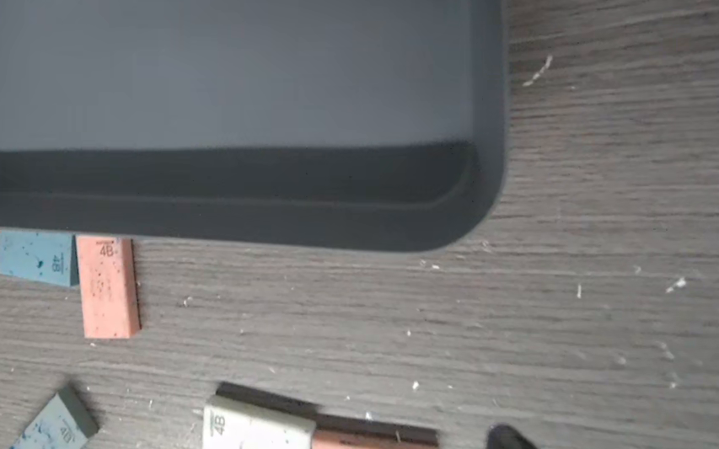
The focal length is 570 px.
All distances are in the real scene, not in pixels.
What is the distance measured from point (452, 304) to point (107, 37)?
17.9 cm

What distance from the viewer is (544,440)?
22.3cm

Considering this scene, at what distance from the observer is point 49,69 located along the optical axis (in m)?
0.24

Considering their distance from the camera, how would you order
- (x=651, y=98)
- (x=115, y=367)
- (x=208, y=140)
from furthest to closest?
(x=115, y=367) → (x=208, y=140) → (x=651, y=98)

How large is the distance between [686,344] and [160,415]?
198 millimetres

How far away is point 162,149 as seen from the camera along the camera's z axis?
23.6 centimetres

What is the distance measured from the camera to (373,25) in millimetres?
211

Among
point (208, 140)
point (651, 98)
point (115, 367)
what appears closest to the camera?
point (651, 98)

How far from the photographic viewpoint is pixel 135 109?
237mm

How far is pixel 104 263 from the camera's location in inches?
9.54

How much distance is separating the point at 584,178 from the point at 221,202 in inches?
5.19

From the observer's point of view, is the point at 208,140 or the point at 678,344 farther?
the point at 208,140

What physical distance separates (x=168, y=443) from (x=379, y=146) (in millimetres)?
155

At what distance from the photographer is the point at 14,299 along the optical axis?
26.8 centimetres

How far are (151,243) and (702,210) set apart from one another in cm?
20.0

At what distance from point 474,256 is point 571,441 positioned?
2.42 inches

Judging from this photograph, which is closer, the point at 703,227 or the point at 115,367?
the point at 703,227

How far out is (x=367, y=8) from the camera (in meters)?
0.21

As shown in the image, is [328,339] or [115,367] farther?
[115,367]

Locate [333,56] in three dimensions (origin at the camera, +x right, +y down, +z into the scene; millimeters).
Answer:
(-11, -60, 215)

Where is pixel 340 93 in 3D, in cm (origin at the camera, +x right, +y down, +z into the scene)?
(-0.9, -4.7, 21.7)

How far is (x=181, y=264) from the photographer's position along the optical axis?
0.24 m

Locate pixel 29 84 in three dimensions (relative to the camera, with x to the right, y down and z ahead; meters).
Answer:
(-0.163, -0.063, 0.248)
